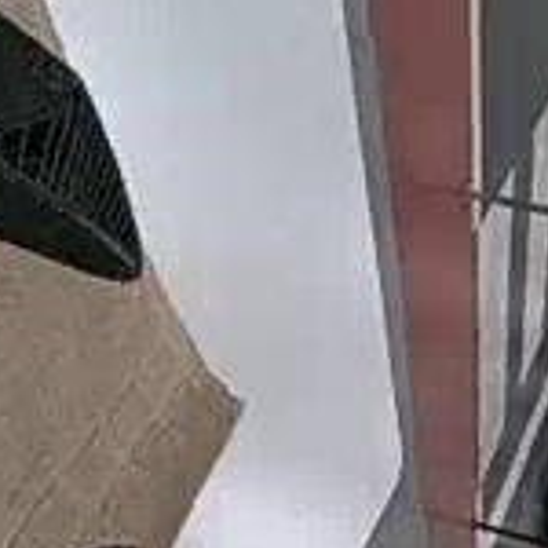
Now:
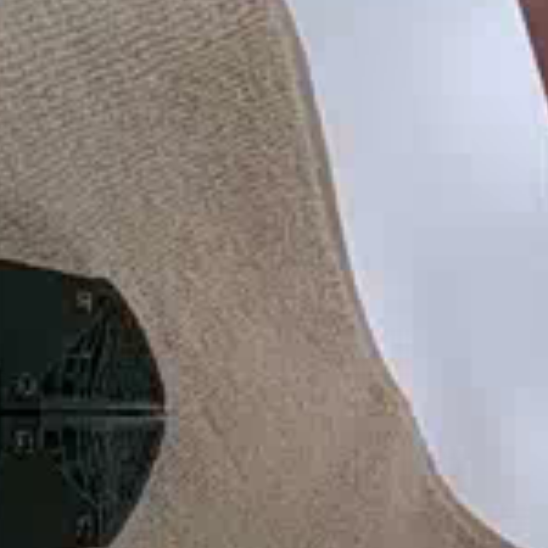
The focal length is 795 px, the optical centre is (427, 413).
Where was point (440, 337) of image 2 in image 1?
[132, 67]
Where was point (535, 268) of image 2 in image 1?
[267, 21]
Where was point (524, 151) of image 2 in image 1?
out of view
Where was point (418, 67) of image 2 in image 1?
out of view
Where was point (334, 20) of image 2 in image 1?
out of view
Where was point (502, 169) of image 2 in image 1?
out of view
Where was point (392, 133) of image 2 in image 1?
out of view
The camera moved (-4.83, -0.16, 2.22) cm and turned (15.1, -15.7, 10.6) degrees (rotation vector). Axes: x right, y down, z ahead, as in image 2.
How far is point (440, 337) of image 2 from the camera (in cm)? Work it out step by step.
Match in image 1: (132, 67)
Lens distortion: small
Without the rotation = (132, 67) rotated by (-15.1, 15.7, -10.6) degrees = (341, 342)
Disparity in x = 341 - 440 = -99 px
Pixels from centre = 341 - 427 = -86 px
Depth = (focal length * move right - pixels from centre * move ahead) / disparity = (795 * (-4.83) - (-86) * 2.22) / (-99) = (-3839.85 - (-190.92)) / (-99) = -3648.93 / (-99) = 36.9 cm
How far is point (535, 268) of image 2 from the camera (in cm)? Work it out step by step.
Match in image 1: (267, 21)
Lens distortion: small
Without the rotation = (267, 21) rotated by (-15.1, 15.7, -10.6) degrees = (447, 275)
Disparity in x = 447 - 535 = -88 px
Pixels from centre = 447 - 427 = 20 px
Depth = (focal length * move right - pixels from centre * move ahead) / disparity = (795 * (-4.83) - 20 * 2.22) / (-88) = (-3839.85 - 44.4) / (-88) = -3884.25 / (-88) = 44.1 cm
